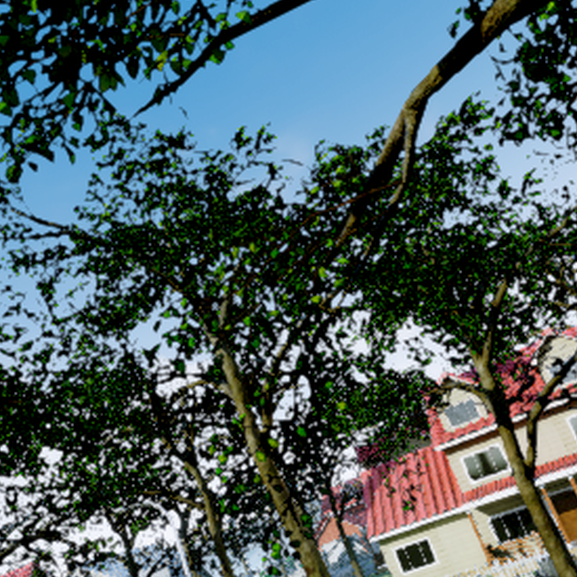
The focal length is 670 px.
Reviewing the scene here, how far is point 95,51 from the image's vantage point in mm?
3683

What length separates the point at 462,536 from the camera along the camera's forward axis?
32494 mm

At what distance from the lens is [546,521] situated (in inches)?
632

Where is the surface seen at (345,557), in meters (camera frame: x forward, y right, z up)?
(76.43, 6.34, -31.63)

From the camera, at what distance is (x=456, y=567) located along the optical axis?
106ft

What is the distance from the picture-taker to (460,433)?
32304mm

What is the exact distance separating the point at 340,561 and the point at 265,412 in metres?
49.7

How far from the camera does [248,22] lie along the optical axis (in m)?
3.78

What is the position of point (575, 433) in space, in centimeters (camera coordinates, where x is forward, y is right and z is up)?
(3113, 1279, -673)

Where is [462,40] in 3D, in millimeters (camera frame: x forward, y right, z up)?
(4832, 1133, 1622)

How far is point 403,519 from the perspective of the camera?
1310 inches

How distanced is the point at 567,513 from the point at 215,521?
19968mm

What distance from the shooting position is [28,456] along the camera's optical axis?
14.1 m

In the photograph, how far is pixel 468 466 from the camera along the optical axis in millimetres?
32304
